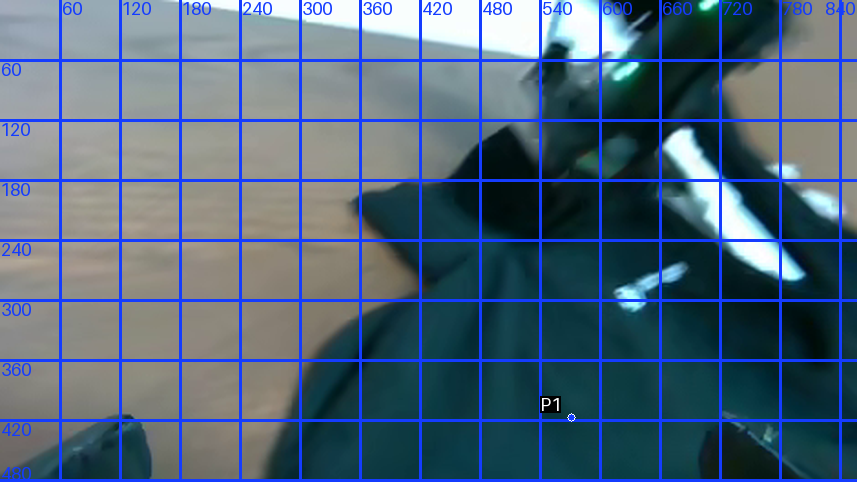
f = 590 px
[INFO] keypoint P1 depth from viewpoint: 34.1 cm
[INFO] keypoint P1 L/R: right
